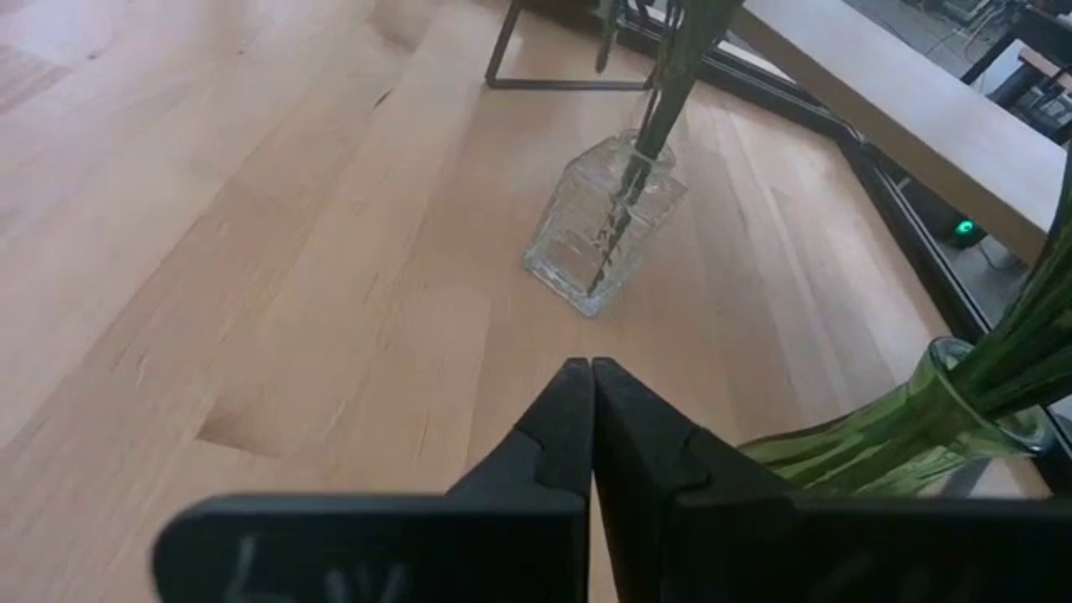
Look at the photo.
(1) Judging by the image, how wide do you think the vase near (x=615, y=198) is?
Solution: 5.2 centimeters.
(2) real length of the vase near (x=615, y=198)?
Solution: 8.3 centimeters.
